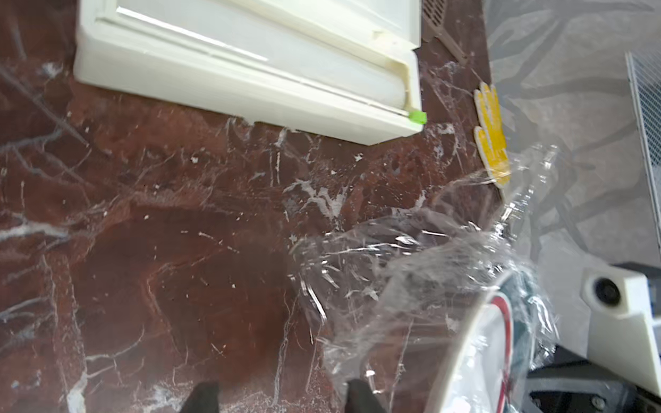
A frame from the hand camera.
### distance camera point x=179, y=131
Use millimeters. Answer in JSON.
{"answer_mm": 300}

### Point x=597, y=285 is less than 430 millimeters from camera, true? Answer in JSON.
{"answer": true}

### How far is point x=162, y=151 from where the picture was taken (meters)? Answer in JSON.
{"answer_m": 0.288}

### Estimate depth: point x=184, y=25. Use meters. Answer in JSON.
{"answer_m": 0.237}

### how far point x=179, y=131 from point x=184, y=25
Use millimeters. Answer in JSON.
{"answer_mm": 90}

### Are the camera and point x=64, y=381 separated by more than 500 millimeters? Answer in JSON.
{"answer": false}

